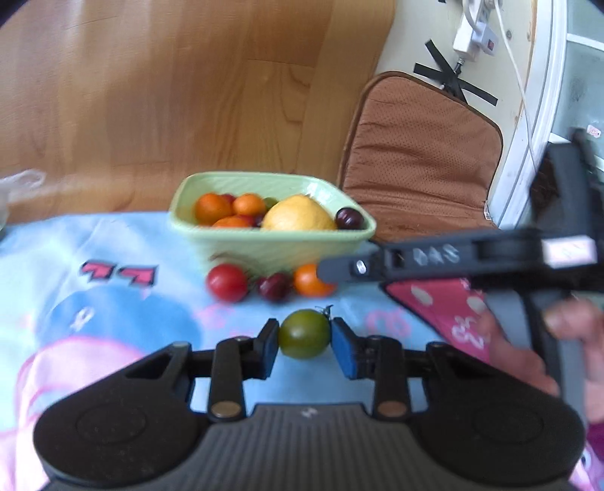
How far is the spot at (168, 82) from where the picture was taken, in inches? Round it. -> 10 inches
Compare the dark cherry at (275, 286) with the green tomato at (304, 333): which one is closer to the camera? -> the green tomato
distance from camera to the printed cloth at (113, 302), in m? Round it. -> 0.17 meters
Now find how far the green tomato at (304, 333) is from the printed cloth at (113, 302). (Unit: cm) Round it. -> 14 centimeters
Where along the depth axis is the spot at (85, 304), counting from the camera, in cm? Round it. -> 16 centimeters
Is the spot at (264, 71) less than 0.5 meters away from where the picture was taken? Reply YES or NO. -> YES
